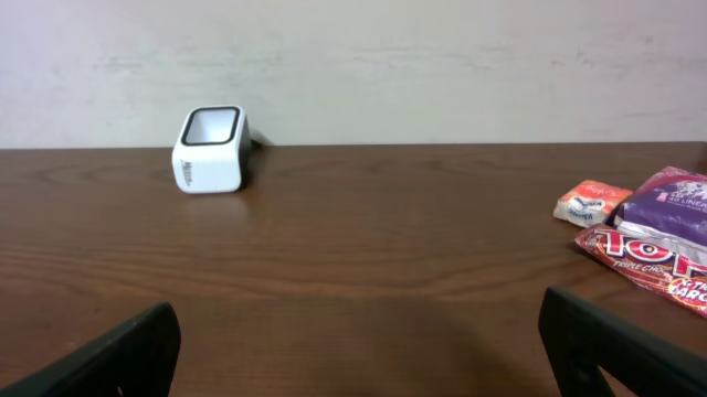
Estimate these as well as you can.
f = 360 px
### What's the distance from the claw tips to the purple-pink pack, in cm?
37 cm

